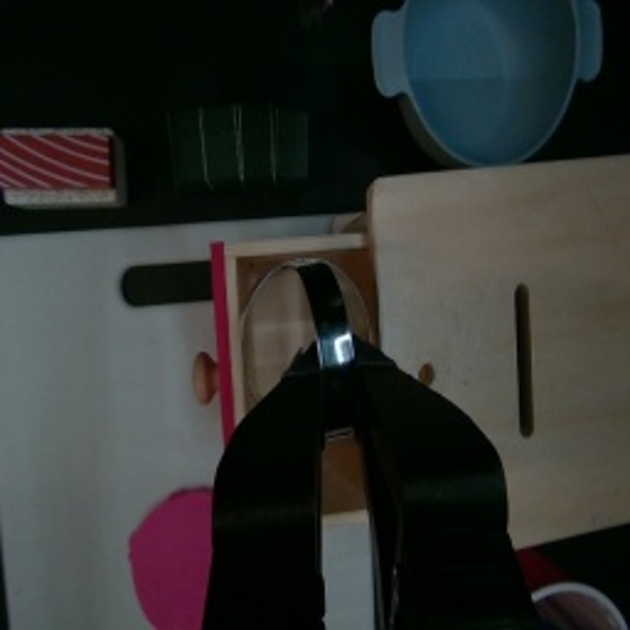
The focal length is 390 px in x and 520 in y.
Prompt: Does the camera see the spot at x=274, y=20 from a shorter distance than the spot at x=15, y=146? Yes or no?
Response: No.

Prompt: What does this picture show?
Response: A dim view from above of a black gripper at a thin metal ring over an open wooden drawer, with a blue bowl, a red-and-white striped block, a dark green block with pale lines and a pink rounded shape nearby.

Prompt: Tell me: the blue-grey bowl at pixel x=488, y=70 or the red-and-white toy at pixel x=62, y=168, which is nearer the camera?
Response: The red-and-white toy.

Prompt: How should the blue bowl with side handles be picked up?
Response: Grasp it by one of its side handles or its rim and keep it level.

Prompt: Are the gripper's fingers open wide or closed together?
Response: Closed or nearly closed

